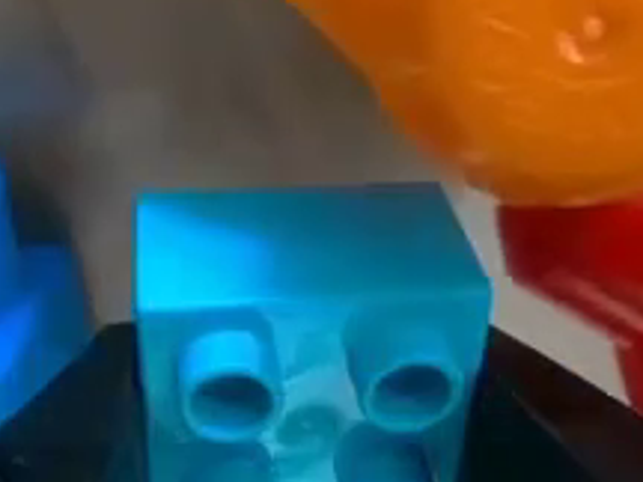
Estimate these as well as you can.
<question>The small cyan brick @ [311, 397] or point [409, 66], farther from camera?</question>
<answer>The small cyan brick @ [311, 397], it's more distant.</answer>
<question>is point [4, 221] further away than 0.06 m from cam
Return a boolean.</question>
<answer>True</answer>
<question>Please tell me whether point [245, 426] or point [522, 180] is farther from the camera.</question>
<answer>Point [245, 426] is the more distant one.</answer>
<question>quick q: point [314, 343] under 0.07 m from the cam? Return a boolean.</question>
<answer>False</answer>
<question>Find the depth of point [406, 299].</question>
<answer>Roughly 0.092 m.</answer>
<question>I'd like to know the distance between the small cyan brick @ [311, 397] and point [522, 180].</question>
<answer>Somewhere around 0.038 m.</answer>
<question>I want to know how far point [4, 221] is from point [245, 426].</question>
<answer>My estimate is 0.045 m.</answer>
